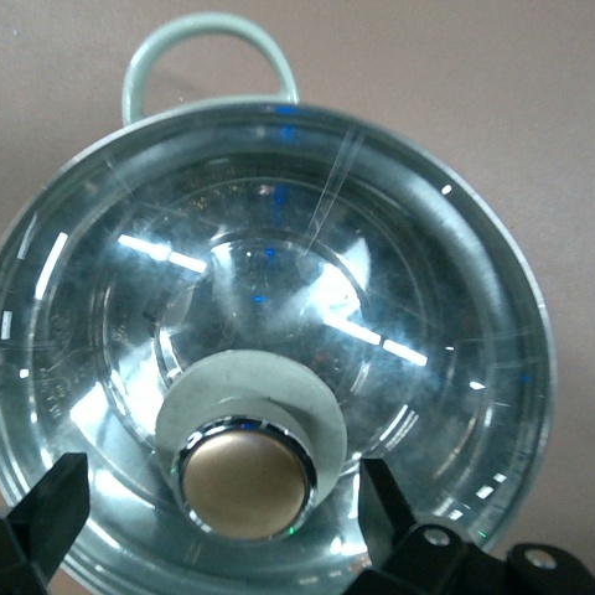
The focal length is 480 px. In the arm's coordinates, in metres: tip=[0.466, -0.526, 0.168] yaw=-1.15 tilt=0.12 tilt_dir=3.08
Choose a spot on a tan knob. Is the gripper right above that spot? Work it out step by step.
Tan knob: pixel (242, 476)
Where the gripper would land: (224, 484)
Gap right in the picture ≈ 0.008 m
Gap up in the picture ≈ 0.016 m
Picture right, in the arm's axes = (cos(yaw), sin(yaw)) = (cos(-1.15), sin(-1.15)) = (0.408, -0.913)
Picture up, in the arm's axes = (-sin(yaw), cos(yaw)) = (0.913, 0.408)
Move = gap right × picture right + gap up × picture up = 0.008 × (0.408, -0.913) + 0.016 × (0.913, 0.408) = (0.018, -0.001) m
New position = tip + move = (0.466, -0.526) + (0.018, -0.001) = (0.484, -0.527) m
Distance to move = √(0.018² + (-0.001)²) = 0.018 m
Lined up (within 0.02 m)? 0.018 < 0.02, so yes
